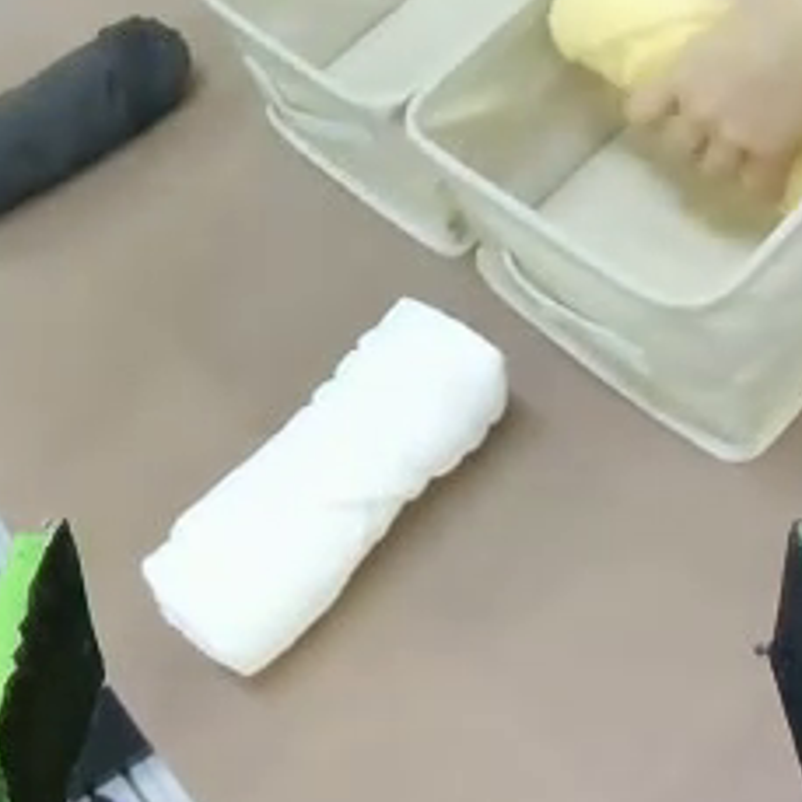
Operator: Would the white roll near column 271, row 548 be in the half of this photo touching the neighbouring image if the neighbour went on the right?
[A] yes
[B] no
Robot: [B]
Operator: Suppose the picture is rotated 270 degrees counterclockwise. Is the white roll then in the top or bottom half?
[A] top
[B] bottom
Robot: [A]
